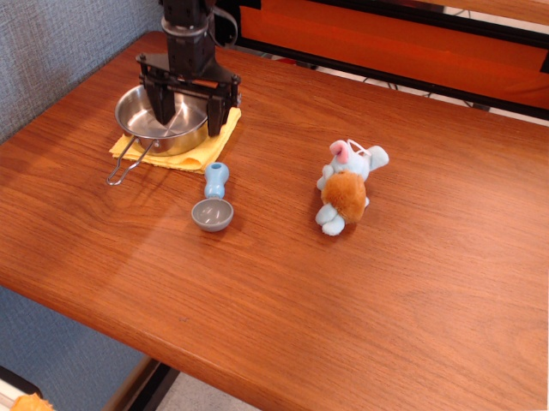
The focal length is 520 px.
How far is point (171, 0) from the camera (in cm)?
42.6
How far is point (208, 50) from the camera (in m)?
0.48
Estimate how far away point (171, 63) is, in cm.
47.1
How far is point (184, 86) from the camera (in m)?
0.49
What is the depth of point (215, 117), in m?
0.50
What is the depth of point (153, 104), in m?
0.51
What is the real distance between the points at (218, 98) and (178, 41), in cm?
6.0
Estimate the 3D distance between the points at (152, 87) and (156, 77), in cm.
1.0
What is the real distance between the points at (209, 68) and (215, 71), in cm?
0.8
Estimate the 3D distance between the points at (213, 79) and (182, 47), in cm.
3.8
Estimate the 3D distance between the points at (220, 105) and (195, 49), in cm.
5.6
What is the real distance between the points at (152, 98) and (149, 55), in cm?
4.0
